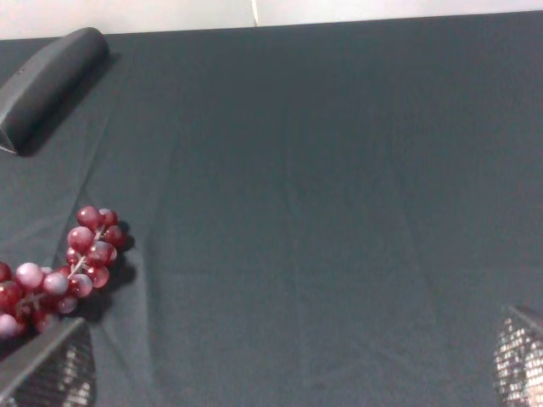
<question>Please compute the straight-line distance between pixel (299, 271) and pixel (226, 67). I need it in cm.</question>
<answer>30.9</answer>
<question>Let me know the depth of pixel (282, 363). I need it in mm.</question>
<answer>366</answer>
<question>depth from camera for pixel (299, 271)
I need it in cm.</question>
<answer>41.6</answer>
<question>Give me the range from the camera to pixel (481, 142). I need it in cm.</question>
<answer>49.4</answer>
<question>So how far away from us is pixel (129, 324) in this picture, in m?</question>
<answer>0.398</answer>
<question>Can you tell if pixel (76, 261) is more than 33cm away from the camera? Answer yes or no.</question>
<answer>Yes</answer>
